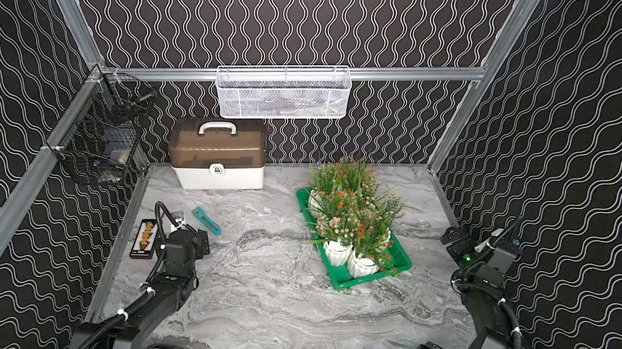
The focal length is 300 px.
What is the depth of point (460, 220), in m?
1.094
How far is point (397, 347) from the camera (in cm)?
80.6
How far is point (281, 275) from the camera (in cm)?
93.1
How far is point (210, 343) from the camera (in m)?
0.813
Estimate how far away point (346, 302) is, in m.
0.885
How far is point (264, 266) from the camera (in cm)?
95.3
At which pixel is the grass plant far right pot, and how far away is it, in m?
(369, 253), 0.885 m
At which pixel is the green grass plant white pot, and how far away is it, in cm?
(326, 182), 100.5 cm
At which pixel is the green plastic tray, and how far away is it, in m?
(396, 259), 0.950 m
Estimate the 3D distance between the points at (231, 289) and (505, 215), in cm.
81.8
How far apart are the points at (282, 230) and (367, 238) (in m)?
0.297
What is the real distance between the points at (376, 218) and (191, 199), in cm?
64.7
